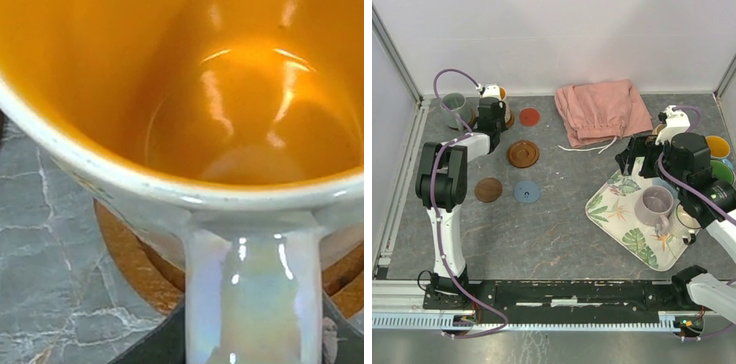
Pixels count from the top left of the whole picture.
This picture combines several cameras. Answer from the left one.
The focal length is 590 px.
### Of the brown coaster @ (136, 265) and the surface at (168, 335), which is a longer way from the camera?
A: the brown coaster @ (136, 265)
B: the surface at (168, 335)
A

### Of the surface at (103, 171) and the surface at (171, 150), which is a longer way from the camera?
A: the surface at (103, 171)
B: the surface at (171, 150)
B

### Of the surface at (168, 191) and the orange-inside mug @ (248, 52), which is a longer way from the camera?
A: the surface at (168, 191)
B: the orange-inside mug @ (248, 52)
B

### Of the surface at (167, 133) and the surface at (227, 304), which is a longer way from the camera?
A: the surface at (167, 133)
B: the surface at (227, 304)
A

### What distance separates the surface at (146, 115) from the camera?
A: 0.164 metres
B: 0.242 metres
A

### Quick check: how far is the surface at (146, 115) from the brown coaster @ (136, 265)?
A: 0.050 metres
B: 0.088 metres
A

